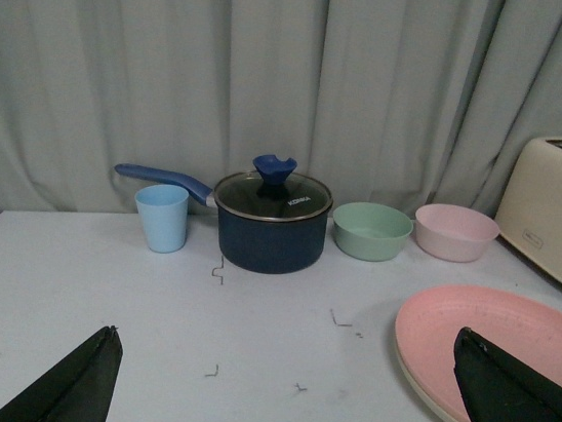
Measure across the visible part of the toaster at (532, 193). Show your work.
Actual size: about 18.2 cm
Opposite edges: (532, 140), (532, 262)
Apparent size = 262 - 140 = 122 px
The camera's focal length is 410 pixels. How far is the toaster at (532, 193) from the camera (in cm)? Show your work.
Distance = focal length * actual size / apparent size = 410 * 18.2 / 122 = 61.2 cm
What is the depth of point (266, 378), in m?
0.418
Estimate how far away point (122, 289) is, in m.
0.546
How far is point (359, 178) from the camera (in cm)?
66.1
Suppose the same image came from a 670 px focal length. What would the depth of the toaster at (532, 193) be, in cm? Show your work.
Distance = focal length * actual size / apparent size = 670 * 18.2 / 122 = 100.0 cm
